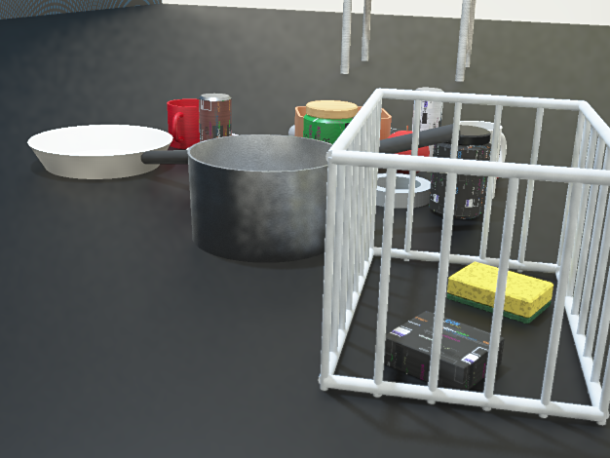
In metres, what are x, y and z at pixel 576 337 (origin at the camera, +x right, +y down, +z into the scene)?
(0.264, 0.106, 0.727)

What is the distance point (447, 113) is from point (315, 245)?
105.3 centimetres

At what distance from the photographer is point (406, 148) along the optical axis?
100.8cm

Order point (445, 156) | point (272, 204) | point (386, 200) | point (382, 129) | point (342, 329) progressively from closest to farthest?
1. point (386, 200)
2. point (342, 329)
3. point (272, 204)
4. point (445, 156)
5. point (382, 129)

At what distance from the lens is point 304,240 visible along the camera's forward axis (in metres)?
0.925

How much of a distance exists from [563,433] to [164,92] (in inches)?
65.70

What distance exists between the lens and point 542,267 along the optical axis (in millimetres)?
901

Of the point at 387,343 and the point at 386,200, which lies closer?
the point at 386,200

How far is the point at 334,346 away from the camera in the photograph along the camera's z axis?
685mm

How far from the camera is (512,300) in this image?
78.1 cm

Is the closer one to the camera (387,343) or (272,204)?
(387,343)

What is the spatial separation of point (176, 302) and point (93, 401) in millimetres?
197

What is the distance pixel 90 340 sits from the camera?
0.725 meters

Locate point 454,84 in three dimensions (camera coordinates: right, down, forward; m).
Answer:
(0.469, -0.454, 2.357)

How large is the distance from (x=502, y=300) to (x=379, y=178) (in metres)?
0.637

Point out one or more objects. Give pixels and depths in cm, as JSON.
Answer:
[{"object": "pan", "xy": [104, 144], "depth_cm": 142.1}, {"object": "pot", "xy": [269, 200], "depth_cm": 89.2}, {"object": "mug", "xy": [183, 123], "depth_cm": 144.0}, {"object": "box", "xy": [455, 351], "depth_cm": 66.1}]

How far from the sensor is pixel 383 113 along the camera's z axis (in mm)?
1417

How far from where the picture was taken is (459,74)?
2411mm
